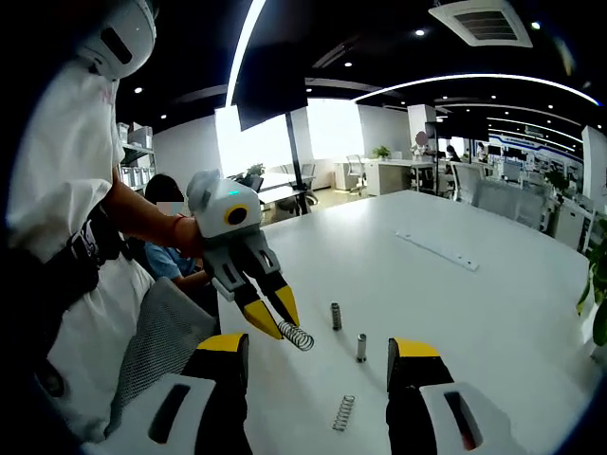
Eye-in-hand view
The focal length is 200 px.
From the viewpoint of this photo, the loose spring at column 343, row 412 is 0.2 m away.
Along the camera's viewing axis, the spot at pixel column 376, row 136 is 4.9 m out.
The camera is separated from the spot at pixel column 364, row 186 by 4.4 m.
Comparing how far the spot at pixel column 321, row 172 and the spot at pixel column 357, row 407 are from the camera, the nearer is the spot at pixel column 357, row 407.
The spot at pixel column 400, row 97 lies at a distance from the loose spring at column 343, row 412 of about 6.5 m.
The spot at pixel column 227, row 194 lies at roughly 0.2 m from the camera.
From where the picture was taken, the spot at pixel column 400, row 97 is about 4.2 m away.
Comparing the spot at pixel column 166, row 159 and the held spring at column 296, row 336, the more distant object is the spot at pixel column 166, row 159.
